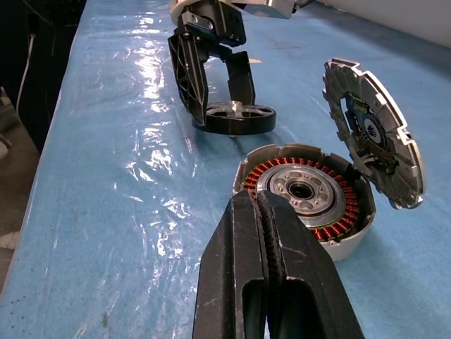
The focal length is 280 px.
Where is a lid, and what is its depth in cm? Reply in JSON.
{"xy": [370, 121], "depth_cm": 15.3}
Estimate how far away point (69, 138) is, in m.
0.269
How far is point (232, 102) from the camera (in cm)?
28.1
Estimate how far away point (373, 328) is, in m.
0.152
